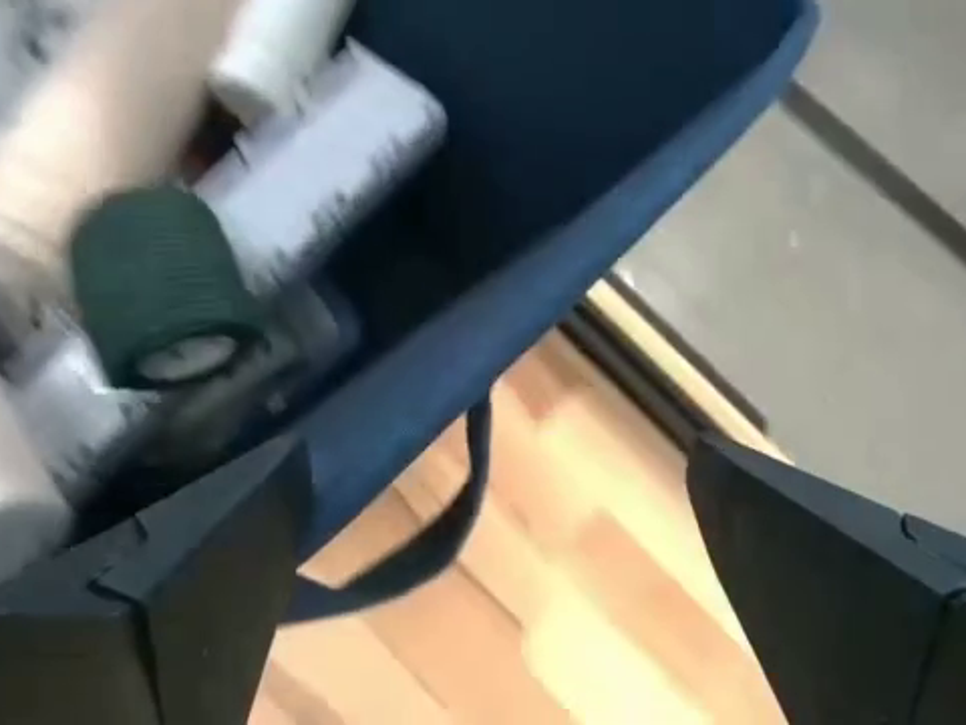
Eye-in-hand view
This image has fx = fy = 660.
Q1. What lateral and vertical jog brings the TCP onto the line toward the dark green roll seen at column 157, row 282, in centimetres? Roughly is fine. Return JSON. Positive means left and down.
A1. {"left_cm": 10, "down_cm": -1}

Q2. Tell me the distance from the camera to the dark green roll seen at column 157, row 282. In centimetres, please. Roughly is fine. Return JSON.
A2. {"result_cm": 19}

